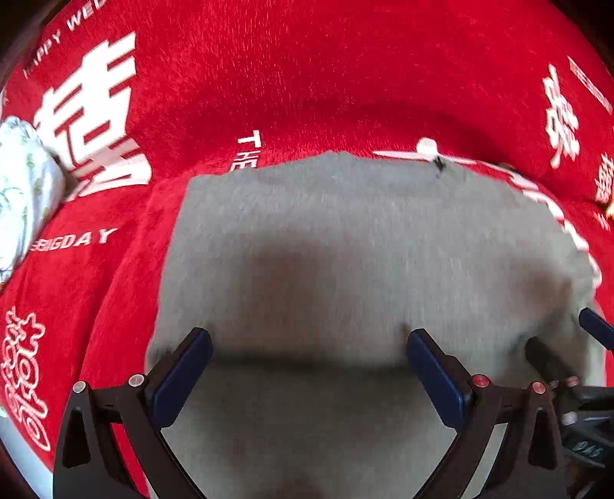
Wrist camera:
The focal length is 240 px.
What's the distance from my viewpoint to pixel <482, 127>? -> About 22.0 centimeters
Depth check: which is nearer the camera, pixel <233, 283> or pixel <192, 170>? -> Pixel <233, 283>
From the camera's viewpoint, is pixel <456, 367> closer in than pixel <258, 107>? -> Yes
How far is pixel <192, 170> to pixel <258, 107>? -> About 12.8 centimeters
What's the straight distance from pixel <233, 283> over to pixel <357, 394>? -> About 9.6 centimeters
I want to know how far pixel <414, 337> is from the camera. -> About 10.0 centimeters
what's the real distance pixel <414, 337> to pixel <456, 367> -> About 3.0 centimeters
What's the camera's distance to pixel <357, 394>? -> About 10.6 centimeters
